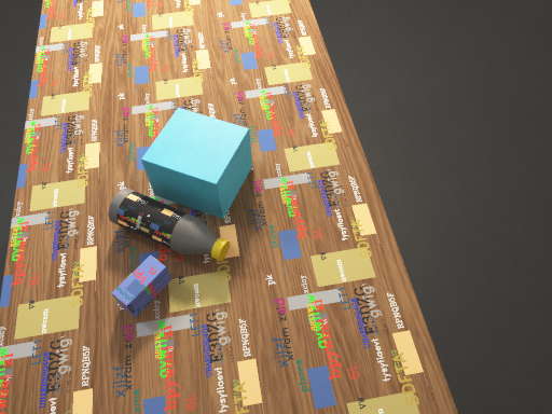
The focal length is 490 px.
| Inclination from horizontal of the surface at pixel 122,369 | 0° |
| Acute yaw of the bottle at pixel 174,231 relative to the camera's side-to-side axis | 26° |
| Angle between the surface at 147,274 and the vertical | 90° |
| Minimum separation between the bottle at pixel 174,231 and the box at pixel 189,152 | 23 millimetres |
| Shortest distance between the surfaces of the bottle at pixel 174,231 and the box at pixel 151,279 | 26 millimetres |
